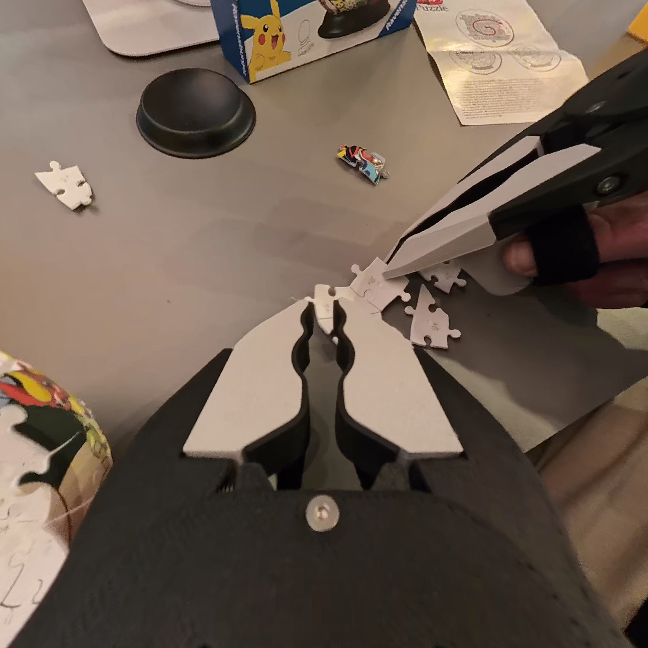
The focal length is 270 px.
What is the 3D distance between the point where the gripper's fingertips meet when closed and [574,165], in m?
0.116

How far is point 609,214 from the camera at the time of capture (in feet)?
0.372

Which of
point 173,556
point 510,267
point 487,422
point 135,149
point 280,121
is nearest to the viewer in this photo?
point 173,556

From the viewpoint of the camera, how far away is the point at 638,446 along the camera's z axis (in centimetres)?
17.3

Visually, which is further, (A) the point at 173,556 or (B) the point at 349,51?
(B) the point at 349,51

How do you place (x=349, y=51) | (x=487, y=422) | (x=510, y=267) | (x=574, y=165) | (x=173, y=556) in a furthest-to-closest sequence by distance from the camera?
(x=349, y=51), (x=510, y=267), (x=574, y=165), (x=487, y=422), (x=173, y=556)

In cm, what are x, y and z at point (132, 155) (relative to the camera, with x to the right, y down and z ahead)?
(-14.2, -12.5, 20.2)

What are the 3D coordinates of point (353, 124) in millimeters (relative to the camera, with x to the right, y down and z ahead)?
(25, -169, 230)

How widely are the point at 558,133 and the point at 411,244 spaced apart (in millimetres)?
84

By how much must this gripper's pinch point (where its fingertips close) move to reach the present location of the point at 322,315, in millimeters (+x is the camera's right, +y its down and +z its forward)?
(-1, 5, 25)

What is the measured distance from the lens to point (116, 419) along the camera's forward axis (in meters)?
0.144

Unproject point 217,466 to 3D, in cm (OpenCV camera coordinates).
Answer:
(-2.4, 3.1, 6.0)

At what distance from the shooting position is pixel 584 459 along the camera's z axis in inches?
6.78

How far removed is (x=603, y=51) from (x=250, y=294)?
1.505ft

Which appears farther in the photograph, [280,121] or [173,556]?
[280,121]

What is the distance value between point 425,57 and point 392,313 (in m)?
0.277

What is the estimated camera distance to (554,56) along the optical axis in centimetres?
27.6

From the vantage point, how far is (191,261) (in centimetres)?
17.7

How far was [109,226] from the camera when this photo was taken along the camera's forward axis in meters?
0.181

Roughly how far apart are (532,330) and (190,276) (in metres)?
0.224

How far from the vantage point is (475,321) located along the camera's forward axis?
178 mm

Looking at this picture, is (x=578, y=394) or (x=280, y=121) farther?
(x=280, y=121)

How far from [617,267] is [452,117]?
0.620ft

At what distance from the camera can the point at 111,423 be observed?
143mm

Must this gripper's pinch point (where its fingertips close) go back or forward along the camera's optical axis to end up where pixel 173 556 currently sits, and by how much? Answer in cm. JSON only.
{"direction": "back", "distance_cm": 9.9}

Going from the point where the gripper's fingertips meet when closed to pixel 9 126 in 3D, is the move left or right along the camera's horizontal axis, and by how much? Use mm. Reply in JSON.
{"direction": "left", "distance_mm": 234}

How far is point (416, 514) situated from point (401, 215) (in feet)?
0.642
